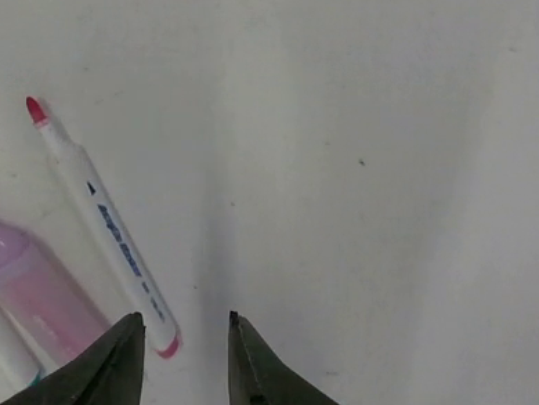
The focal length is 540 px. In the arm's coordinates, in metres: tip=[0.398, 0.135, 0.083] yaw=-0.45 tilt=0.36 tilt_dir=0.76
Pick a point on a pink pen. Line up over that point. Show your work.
Pink pen: at (28, 282)
Where the gripper would land: (168, 224)
Offset right in the picture ≈ -0.051 m
Offset up in the picture ≈ -0.016 m
Picture right, in the arm's axes = (cos(yaw), sin(yaw)) = (cos(-0.45), sin(-0.45)) = (0.900, -0.435)
Picture up, in the arm's axes = (-sin(yaw), cos(yaw)) = (0.435, 0.900)
Move = offset right × picture right + offset up × picture up = -0.051 × (0.900, -0.435) + (-0.016) × (0.435, 0.900) = (-0.053, 0.008) m
New position = tip + move = (0.398, 0.135) + (-0.053, 0.008) = (0.345, 0.143) m
Distance to move = √((-0.053)² + 0.008²) = 0.054 m
Lined up already (within 0.02 m)? 0.054 ≥ 0.02, so no
